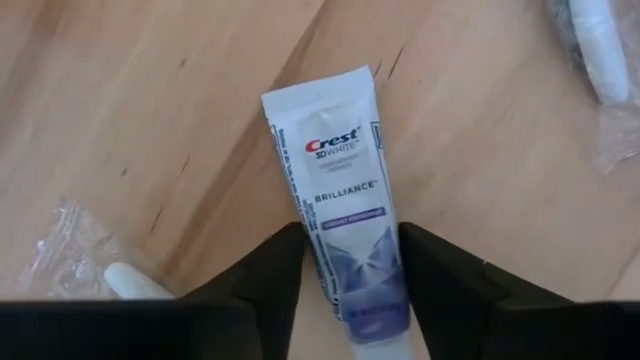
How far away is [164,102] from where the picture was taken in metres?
0.101

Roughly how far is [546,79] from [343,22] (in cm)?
6.7

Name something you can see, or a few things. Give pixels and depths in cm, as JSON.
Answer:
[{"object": "wrapped toothbrush", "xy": [590, 40], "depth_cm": 9.7}, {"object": "white-and-blue Crest tube", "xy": [330, 150], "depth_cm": 9.0}]

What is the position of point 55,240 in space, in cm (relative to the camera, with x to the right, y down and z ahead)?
(-8.5, 1.8, 10.2)

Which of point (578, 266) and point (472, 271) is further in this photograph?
point (578, 266)

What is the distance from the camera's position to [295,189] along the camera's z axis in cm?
9.3

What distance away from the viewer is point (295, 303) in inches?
3.69

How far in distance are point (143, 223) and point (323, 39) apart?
0.266 ft

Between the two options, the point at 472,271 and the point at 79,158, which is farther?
the point at 79,158

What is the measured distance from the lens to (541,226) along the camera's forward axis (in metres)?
0.105

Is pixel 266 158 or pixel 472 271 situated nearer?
pixel 472 271

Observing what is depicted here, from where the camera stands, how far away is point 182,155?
0.101 meters

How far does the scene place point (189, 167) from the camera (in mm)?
102

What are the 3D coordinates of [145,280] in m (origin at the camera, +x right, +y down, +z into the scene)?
(-0.056, 0.031, 0.101)

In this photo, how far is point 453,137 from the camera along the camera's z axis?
0.103m

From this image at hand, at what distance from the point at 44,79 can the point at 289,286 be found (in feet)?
0.325

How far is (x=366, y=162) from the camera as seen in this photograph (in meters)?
0.089

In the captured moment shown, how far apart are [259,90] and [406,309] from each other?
0.080 m
